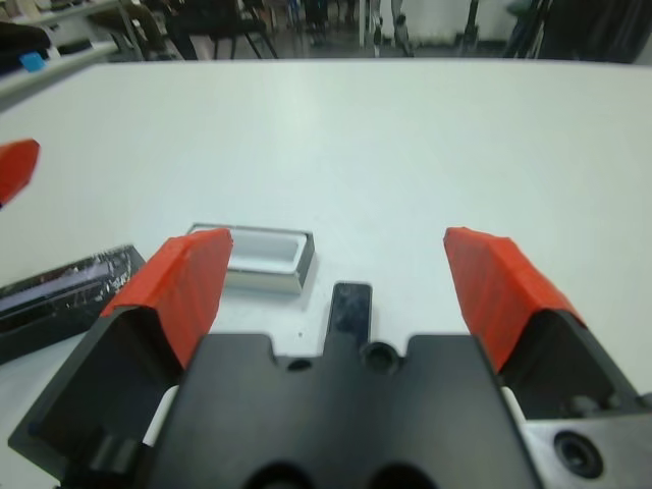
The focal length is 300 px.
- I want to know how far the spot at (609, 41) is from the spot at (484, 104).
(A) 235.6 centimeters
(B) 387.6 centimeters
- (A) 235.6 centimeters
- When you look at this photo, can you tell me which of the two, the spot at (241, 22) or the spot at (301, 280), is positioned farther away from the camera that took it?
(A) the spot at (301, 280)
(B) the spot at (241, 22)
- (B) the spot at (241, 22)
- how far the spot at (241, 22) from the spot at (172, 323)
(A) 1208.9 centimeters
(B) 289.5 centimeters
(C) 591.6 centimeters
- (B) 289.5 centimeters
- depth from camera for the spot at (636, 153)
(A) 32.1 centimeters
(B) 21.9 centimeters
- (A) 32.1 centimeters
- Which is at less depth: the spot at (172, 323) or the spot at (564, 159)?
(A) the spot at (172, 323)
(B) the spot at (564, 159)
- (A) the spot at (172, 323)
